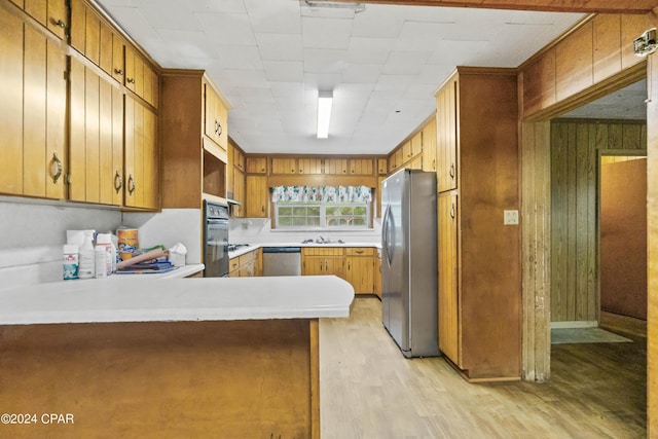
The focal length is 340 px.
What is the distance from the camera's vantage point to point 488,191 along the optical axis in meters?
2.69

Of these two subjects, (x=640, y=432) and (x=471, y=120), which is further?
(x=471, y=120)

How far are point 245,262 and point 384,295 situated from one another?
1784 millimetres

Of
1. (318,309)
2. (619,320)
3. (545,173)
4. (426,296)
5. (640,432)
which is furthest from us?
(619,320)

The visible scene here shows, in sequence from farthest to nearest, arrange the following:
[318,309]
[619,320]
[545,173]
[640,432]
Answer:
1. [619,320]
2. [545,173]
3. [640,432]
4. [318,309]

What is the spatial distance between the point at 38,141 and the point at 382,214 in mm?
3049

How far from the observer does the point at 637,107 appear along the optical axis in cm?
348

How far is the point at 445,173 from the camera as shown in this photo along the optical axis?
9.77ft

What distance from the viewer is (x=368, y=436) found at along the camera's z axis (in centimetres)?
194

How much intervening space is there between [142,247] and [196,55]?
1525 millimetres

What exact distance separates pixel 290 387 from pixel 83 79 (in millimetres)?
1859

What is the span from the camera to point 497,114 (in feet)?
8.91

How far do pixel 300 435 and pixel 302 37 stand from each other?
2.16 metres

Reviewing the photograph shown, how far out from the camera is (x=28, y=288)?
1.61 metres

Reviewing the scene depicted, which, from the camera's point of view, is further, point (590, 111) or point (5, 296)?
point (590, 111)

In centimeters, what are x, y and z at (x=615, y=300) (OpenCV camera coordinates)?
(352, 100, 421)

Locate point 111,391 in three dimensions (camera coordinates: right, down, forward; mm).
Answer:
(-769, 607, 1212)

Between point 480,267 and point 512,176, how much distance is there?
30.1 inches

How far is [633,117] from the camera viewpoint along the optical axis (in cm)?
386

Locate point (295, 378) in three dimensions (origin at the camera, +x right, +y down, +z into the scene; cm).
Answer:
(-12, 58, 124)

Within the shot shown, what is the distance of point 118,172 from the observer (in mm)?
2150

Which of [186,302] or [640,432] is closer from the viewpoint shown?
[186,302]

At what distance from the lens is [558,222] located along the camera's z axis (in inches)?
160
